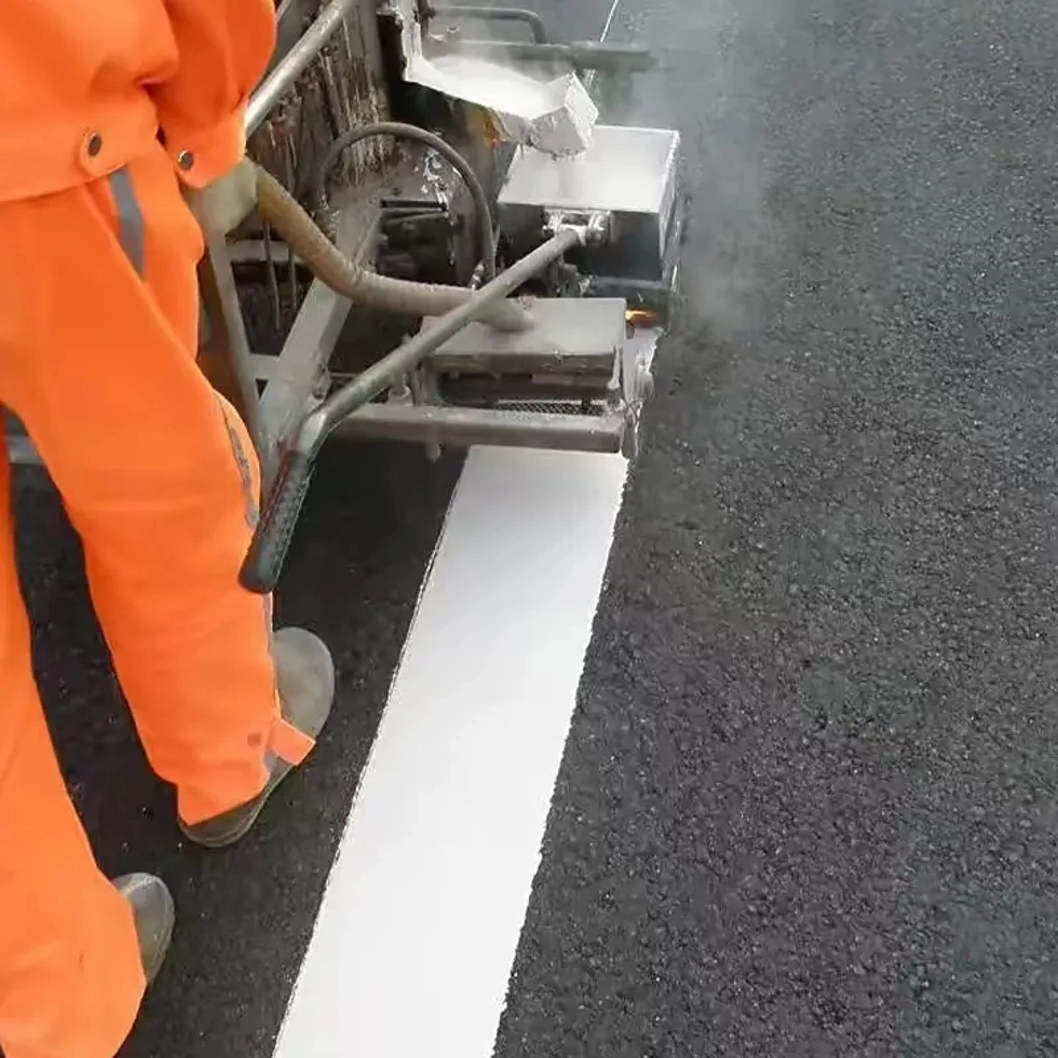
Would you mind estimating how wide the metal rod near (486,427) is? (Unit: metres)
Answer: 0.04 m
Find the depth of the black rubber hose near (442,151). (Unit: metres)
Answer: 2.24 m
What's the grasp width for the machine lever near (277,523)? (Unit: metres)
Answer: 0.03 m
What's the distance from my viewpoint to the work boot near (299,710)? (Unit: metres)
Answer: 2.17 m
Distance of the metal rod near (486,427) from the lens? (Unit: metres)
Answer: 2.27 m
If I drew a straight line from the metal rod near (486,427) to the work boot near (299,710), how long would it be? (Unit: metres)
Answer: 0.37 m
